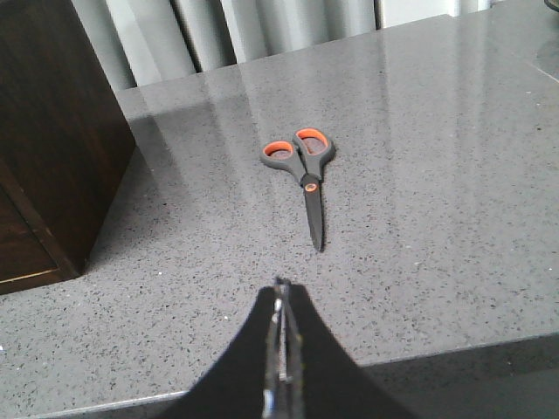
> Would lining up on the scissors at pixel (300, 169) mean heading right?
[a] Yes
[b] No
a
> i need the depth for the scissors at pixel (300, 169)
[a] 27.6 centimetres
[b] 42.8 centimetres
b
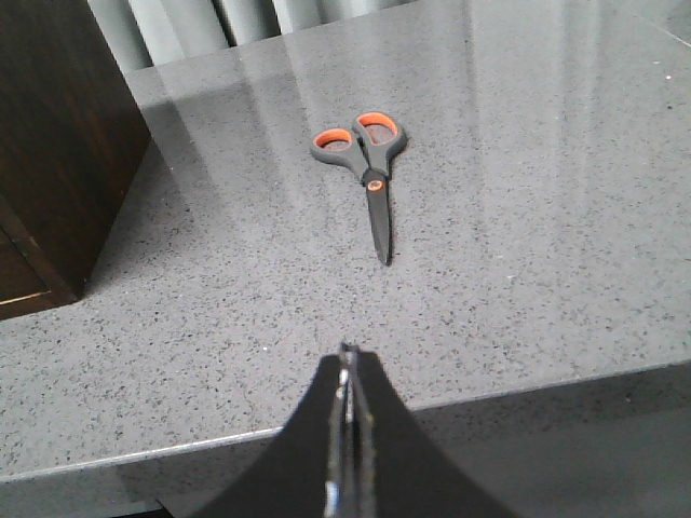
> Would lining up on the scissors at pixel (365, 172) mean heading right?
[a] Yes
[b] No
a
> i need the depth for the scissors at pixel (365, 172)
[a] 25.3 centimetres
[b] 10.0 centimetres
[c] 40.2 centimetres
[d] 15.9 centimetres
c
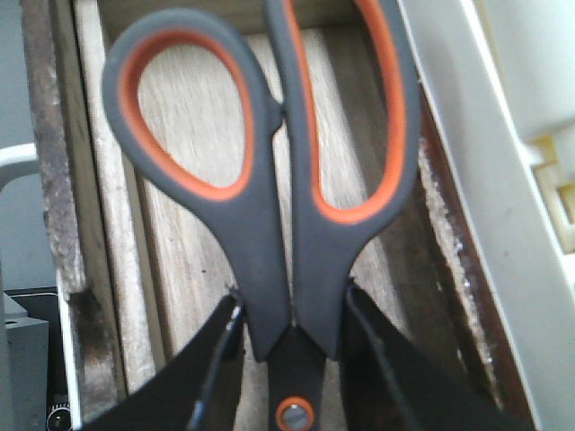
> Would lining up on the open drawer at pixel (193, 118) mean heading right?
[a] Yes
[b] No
b
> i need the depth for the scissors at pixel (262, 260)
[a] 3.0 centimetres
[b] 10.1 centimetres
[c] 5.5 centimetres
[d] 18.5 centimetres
b
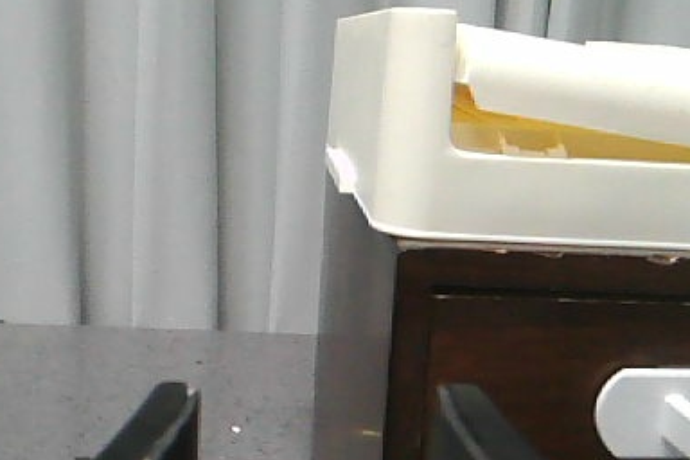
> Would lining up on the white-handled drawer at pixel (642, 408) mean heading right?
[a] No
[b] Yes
b
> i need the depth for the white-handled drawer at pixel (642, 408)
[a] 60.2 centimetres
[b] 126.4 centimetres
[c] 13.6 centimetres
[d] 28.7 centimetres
d
